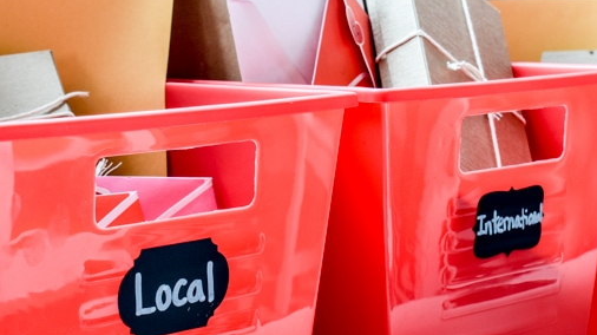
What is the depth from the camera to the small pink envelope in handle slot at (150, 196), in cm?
109.2
